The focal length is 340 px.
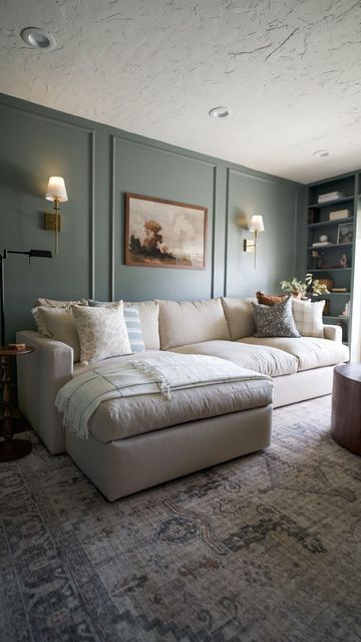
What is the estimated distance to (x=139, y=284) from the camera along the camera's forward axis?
345 centimetres

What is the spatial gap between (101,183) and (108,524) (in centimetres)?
275

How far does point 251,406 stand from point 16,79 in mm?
2772

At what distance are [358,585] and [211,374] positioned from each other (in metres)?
1.08

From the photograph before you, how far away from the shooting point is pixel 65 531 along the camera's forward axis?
4.58 feet

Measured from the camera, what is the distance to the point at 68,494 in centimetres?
166

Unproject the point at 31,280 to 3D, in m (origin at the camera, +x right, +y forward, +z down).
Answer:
(-1.24, 2.84, -0.34)

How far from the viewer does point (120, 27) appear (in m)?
1.96

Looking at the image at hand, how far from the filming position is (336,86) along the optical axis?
2482 millimetres

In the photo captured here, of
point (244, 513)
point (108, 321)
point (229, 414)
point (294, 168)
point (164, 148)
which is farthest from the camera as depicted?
point (294, 168)

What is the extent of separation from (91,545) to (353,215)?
14.8 feet

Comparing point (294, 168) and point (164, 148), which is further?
point (294, 168)

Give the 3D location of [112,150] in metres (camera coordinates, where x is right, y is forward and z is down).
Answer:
(-0.63, 3.16, -1.57)

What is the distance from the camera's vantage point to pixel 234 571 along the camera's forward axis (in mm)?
1203

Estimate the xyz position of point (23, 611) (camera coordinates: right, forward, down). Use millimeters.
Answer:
(-480, 1047, 888)

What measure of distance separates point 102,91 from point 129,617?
3.07m

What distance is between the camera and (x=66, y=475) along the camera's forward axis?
5.98 feet

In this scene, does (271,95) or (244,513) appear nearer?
(244,513)

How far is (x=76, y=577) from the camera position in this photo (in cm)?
117

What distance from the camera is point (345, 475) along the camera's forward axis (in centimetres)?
186

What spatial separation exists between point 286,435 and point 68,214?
251 centimetres

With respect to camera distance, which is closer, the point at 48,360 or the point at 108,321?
the point at 48,360

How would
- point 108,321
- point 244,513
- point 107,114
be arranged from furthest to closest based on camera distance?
point 107,114 > point 108,321 > point 244,513
